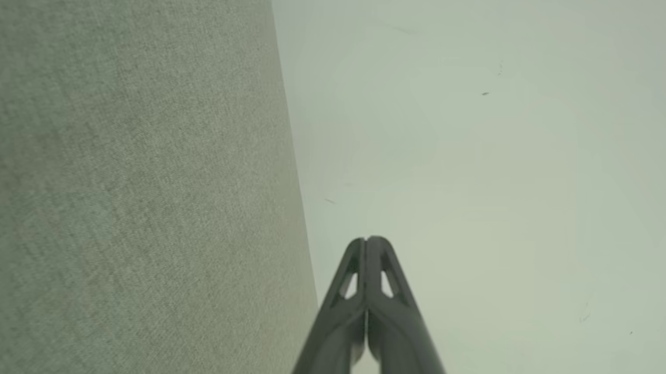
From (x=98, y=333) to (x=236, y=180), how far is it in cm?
15.9

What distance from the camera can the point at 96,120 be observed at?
180 millimetres

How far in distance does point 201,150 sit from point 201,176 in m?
0.019

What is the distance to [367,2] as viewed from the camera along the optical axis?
1.582 ft

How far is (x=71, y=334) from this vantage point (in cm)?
15.5

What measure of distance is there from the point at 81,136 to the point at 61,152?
1.2 centimetres

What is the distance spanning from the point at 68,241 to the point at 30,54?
0.235ft

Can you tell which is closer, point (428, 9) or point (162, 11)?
point (162, 11)

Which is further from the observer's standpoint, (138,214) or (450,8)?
(450,8)

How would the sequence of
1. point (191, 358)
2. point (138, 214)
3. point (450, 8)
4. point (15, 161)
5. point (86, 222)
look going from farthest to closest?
1. point (450, 8)
2. point (191, 358)
3. point (138, 214)
4. point (86, 222)
5. point (15, 161)

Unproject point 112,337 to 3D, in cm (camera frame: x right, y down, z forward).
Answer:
(-10.3, 7.0, 17.4)

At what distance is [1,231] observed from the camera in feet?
0.443

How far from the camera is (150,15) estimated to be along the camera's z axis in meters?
0.225

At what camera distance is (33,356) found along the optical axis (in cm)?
13.9

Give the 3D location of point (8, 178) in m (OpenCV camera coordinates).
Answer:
(-0.115, -0.003, 0.140)

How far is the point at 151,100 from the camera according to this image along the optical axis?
0.716 feet

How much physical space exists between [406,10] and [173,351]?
442mm

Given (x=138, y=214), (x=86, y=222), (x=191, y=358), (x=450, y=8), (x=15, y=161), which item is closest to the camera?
(x=15, y=161)

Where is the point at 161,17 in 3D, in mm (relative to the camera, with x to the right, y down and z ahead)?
(-97, -96, 235)

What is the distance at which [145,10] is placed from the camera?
8.68 inches

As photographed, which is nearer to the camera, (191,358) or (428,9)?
(191,358)

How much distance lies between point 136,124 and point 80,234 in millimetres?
66

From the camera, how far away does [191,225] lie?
244 millimetres
